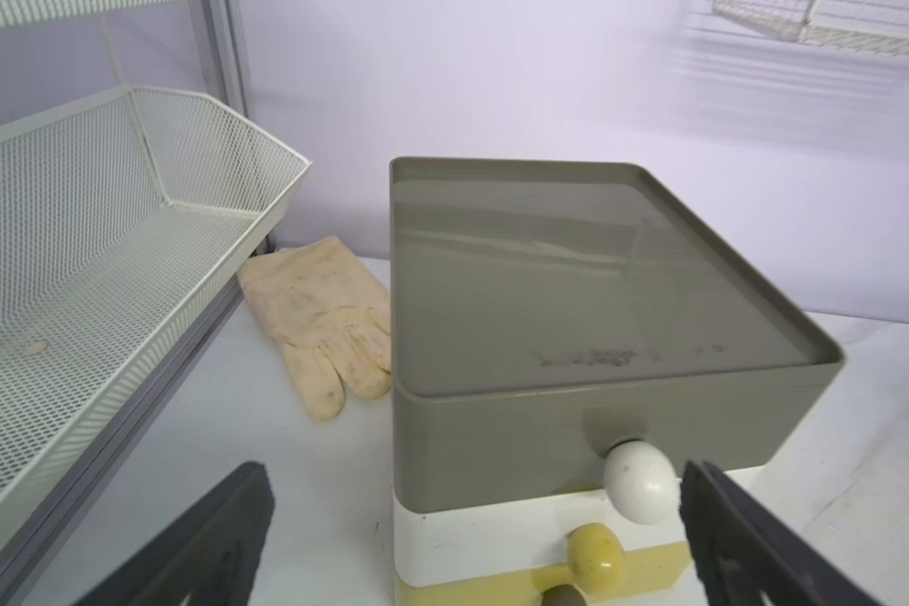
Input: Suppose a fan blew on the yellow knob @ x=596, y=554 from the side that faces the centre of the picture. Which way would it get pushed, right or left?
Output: right
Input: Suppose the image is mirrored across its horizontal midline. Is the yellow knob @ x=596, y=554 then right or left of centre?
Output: right
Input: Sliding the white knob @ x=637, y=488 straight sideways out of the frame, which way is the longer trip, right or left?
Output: left
